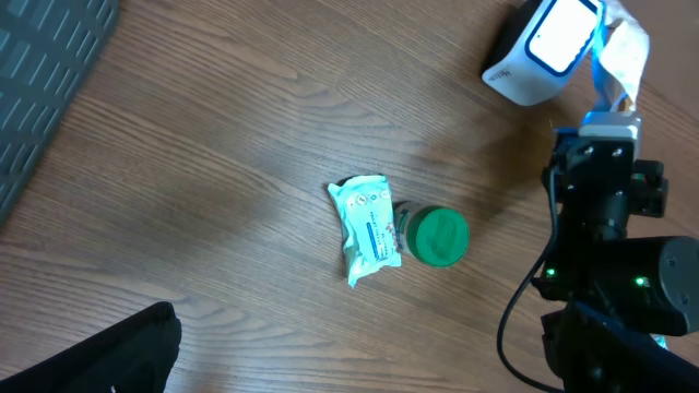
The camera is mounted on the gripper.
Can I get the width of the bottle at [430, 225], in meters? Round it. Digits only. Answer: 0.08
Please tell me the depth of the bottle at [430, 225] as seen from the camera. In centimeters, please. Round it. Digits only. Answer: 38
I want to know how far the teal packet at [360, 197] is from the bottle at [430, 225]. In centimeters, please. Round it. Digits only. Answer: 9
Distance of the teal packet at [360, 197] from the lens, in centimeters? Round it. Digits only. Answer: 42
